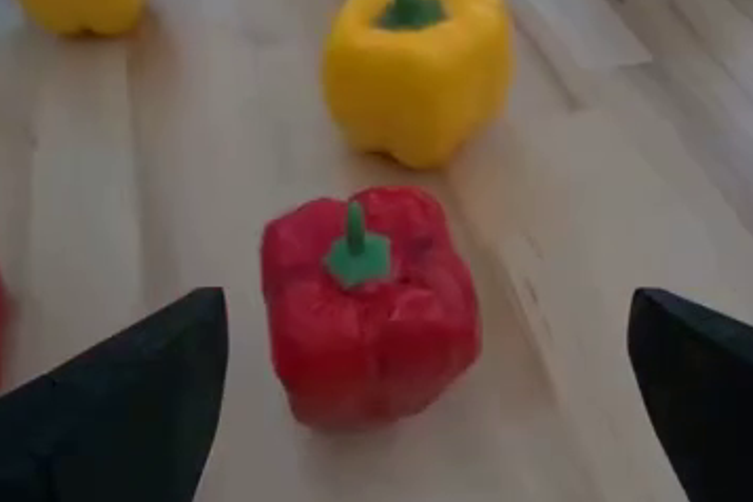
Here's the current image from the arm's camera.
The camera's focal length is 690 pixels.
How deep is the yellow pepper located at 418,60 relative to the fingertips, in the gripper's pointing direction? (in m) about 0.163 m
